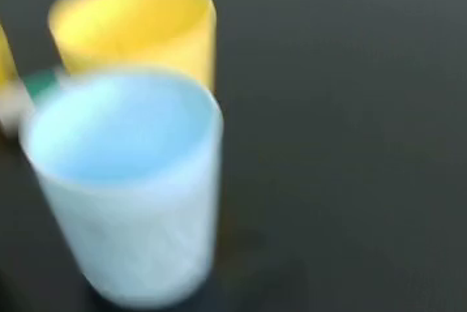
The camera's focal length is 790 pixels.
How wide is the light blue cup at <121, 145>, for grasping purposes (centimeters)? The physical width of the light blue cup at <121, 145> comes out to 6.5 centimetres.
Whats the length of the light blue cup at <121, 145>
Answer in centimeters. Physically, the light blue cup at <121, 145> is about 9.6 centimetres in length.
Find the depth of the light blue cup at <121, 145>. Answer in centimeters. In camera coordinates, the light blue cup at <121, 145> has a depth of 33.7 centimetres.
